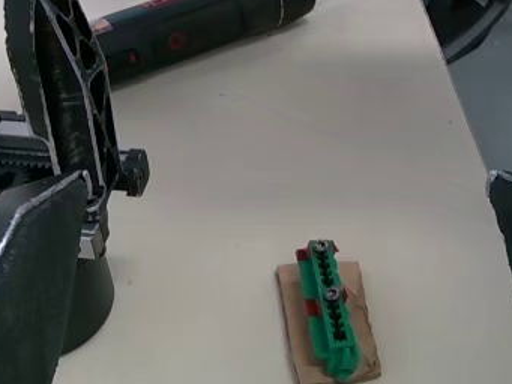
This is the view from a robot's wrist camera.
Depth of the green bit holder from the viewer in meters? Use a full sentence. The camera's distance to the green bit holder comes out to 0.188 metres.
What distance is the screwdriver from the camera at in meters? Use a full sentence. From where the picture was taken, the screwdriver is about 0.317 metres away.
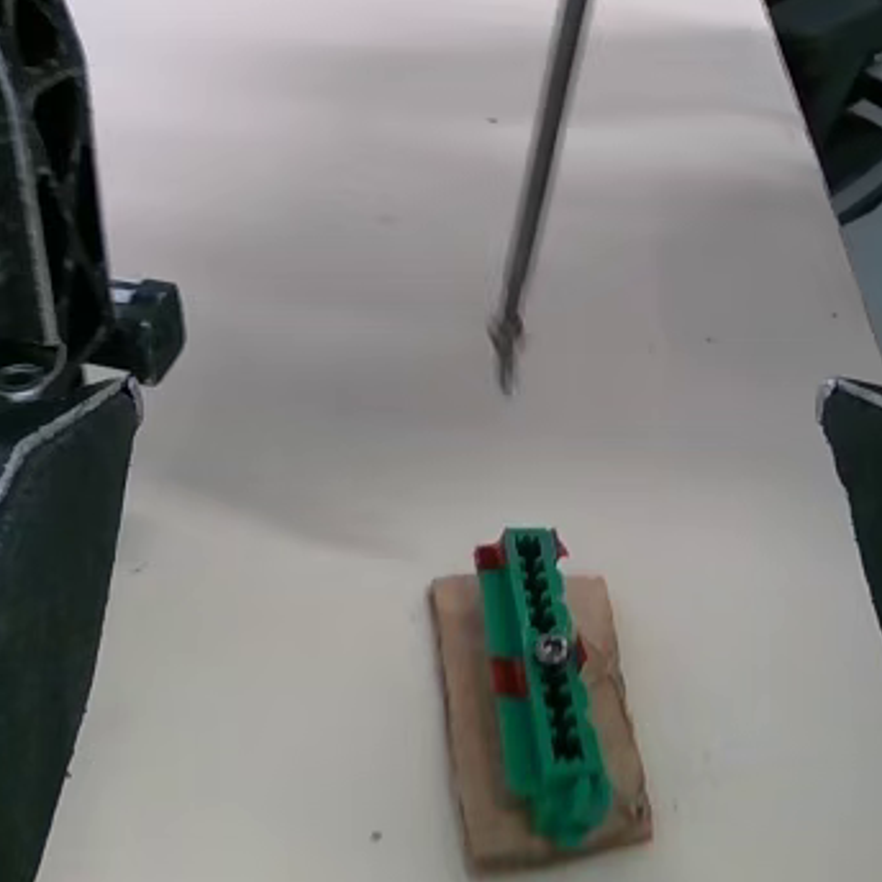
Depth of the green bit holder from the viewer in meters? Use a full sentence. The camera's distance to the green bit holder comes out to 0.149 metres.
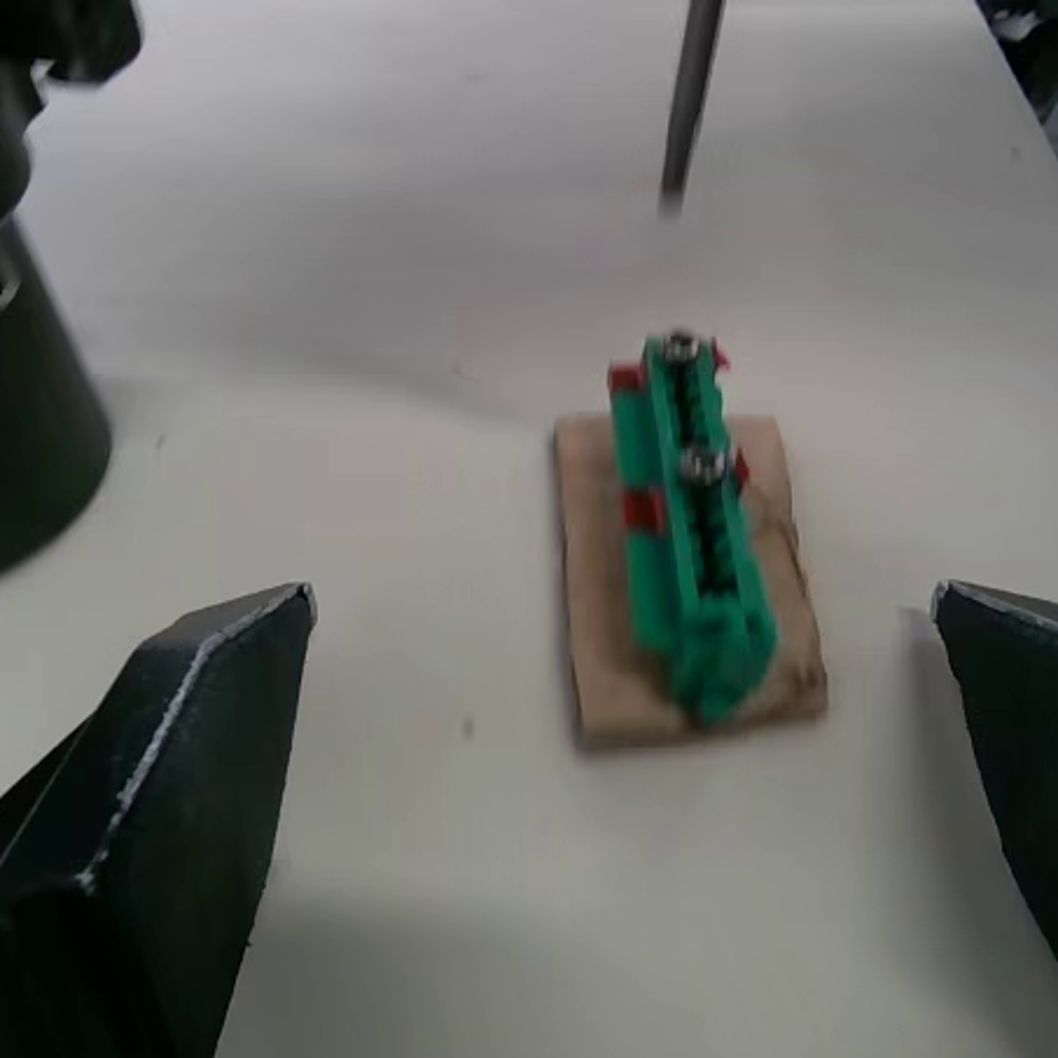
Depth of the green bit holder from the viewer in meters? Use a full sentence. The camera's distance to the green bit holder comes out to 0.090 metres.
